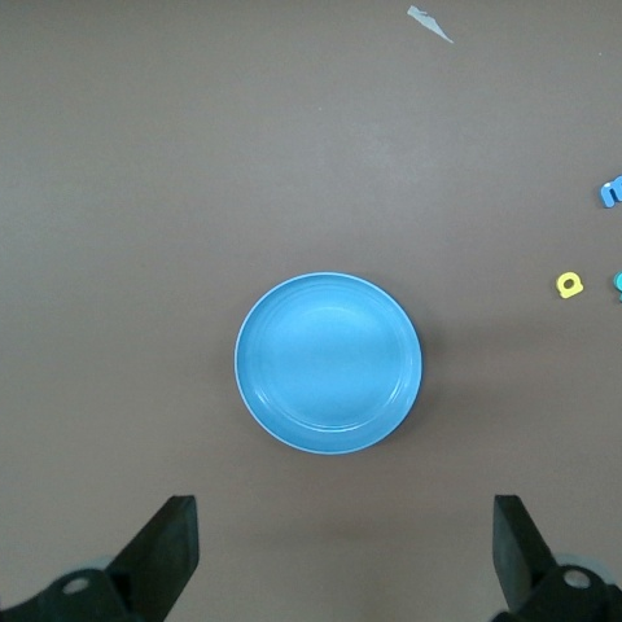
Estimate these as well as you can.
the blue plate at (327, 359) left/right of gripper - Left.
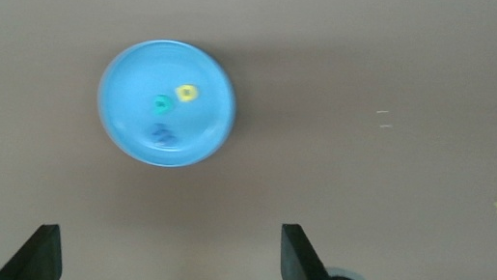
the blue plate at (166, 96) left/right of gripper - Left.
